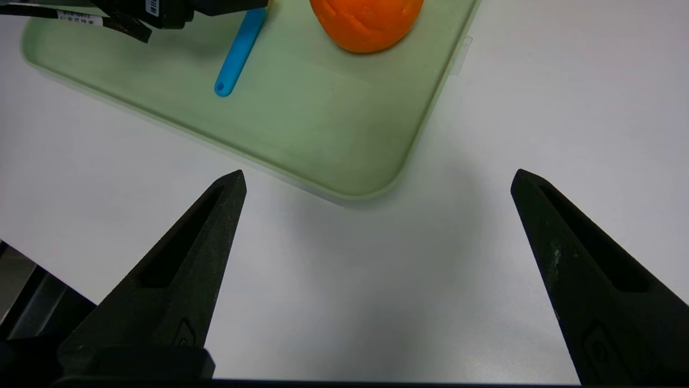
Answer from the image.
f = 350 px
Q: Point column 669, row 134 vs point column 262, row 27, which is nearer the lens?
A: point column 669, row 134
Q: Is point column 531, row 256 at less than 8 centimeters from the camera? Answer yes or no.
A: No
Q: In this picture, how far from the camera is point column 91, row 168 (centimeters)? Just the number.
A: 28.5
Q: From the camera, how far is point column 646, row 138 (centimeters)? Just the number.
A: 20.2
